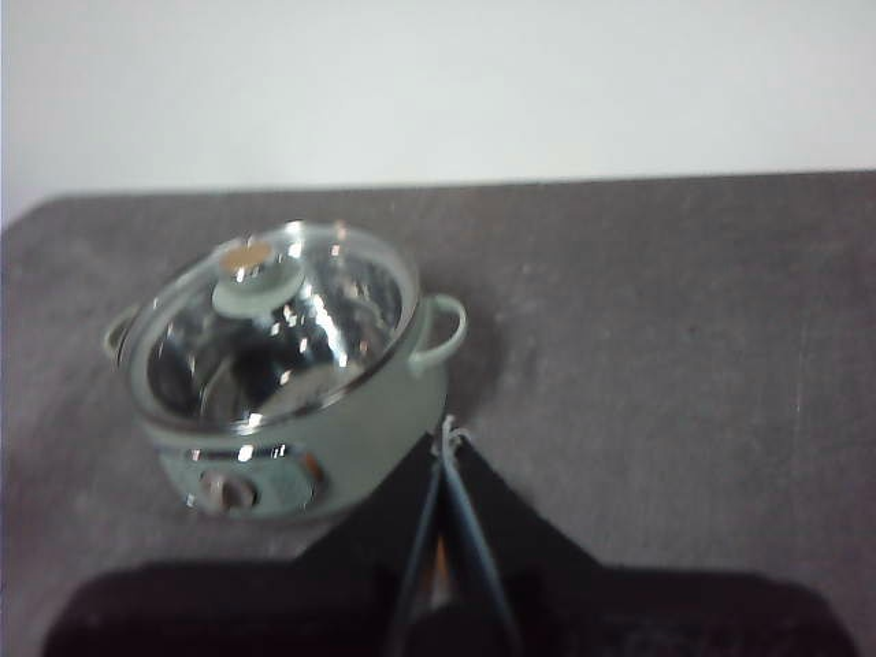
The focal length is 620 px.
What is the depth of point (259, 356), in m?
0.559
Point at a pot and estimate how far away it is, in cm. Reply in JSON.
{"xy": [330, 453], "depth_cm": 42.3}
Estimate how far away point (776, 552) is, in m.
0.419
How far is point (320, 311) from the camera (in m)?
0.568
